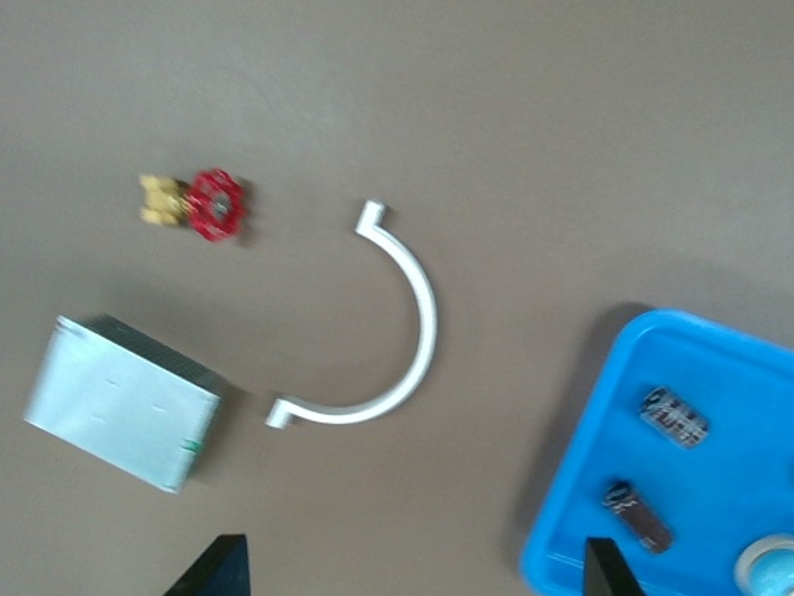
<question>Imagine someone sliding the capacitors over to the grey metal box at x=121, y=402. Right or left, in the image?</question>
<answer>left</answer>
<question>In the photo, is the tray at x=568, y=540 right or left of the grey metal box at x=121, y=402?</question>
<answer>right</answer>
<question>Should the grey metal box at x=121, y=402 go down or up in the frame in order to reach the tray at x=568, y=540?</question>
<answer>down</answer>
